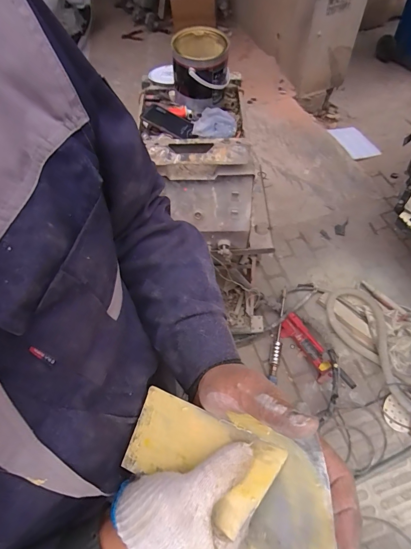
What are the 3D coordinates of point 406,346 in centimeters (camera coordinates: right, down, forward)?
(85.9, 30.7, 137.7)

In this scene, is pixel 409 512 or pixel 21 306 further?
pixel 409 512

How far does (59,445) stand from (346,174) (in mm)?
2175

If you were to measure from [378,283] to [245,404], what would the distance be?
162.8 centimetres

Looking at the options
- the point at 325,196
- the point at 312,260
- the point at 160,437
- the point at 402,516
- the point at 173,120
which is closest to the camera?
the point at 160,437

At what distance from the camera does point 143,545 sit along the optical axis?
23.4cm

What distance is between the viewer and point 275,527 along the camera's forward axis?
0.841 ft

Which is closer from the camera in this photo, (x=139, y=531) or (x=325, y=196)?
(x=139, y=531)

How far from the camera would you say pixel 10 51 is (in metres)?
0.197

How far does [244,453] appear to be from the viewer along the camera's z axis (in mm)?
259

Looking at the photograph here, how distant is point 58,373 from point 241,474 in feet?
0.535

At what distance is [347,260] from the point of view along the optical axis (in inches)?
67.45

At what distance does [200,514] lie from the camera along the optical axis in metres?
0.239

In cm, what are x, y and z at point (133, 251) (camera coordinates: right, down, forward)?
(-8.0, -2.5, 35.5)

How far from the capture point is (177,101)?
1012 mm

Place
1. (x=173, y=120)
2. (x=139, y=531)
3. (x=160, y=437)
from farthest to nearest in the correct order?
(x=173, y=120) > (x=160, y=437) > (x=139, y=531)

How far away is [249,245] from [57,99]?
0.867 m

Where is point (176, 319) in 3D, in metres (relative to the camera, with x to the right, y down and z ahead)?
(-0.030, 0.047, 0.332)

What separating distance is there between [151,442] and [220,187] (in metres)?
0.741

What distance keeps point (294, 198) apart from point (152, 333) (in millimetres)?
1766

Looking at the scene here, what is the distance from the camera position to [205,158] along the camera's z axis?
0.853 m

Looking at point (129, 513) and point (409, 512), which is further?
point (409, 512)

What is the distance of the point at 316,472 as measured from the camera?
24.4 centimetres
